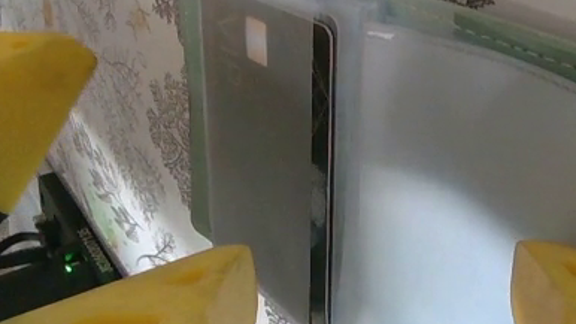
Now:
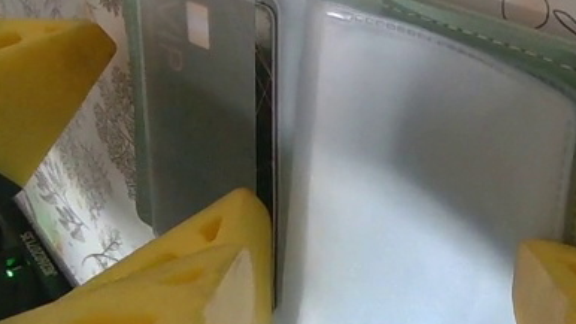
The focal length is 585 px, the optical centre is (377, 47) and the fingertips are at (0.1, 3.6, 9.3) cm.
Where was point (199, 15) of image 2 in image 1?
[257, 31]
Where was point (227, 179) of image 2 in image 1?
[282, 195]
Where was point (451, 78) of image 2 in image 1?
[528, 109]
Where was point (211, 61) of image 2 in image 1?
[268, 78]
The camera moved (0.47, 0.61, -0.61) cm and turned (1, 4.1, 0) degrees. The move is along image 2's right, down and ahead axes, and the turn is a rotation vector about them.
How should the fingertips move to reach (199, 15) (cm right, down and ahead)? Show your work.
Match in image 1: (257, 31)
Lens distortion: small
Without the rotation = (257, 31) rotated by (-1, -4.1, 0) degrees = (213, 41)
Parallax in y = 41 − 15 = 26 px
Pixels from centre = 41 − 47 = -6 px
Depth = (focal length × move down − pixels from centre × move ahead) ÷ parallax = (585 × 0.61 − (-6) × (-0.61)) ÷ 26 = (356.85 − 3.66) ÷ 26 = 353.19 ÷ 26 = 13.6 cm
Right of the camera = (x − centre x) × depth ÷ focal length = (199 − 377) × 13.6 ÷ 585 = -4.1 cm
Down from the camera = (y − centre y) × depth ÷ focal length = (15 − 47) × 13.6 ÷ 585 = -0.7 cm
Offset = (right, down, depth) − fingertips = (-4.1, -0.7, 13.6) − (0.1, 3.6, 9.3) = (-4.2, -4.3, 4.3) cm
Would the fingertips close on that exact spot? no
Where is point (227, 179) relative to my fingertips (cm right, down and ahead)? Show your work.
Match in image 1: (282, 195)
Lens distortion: small
Without the rotation = (282, 195) rotated by (-1, -4.1, 0) degrees = (238, 208)
Parallax in y = 208 − 179 = 29 px
Pixels from centre = 208 − 47 = 161 px
Depth = (focal length × move down − pixels from centre × move ahead) ÷ parallax = (585 × 0.61 − 161 × (-0.61)) ÷ 29 = (356.85 − (-98.21)) ÷ 29 = 455.06 ÷ 29 = 15.7 cm
Right of the camera = (x − centre x) × depth ÷ focal length = (227 − 377) × 15.7 ÷ 585 = -4.0 cm
Down from the camera = (y − centre y) × depth ÷ focal length = (179 − 47) × 15.7 ÷ 585 = 3.5 cm
Offset = (right, down, depth) − fingertips = (-4.0, 3.5, 15.7) − (0.1, 3.6, 9.3) = (-4.1, -0.1, 6.4) cm
Would the fingertips close on that exact spot? no
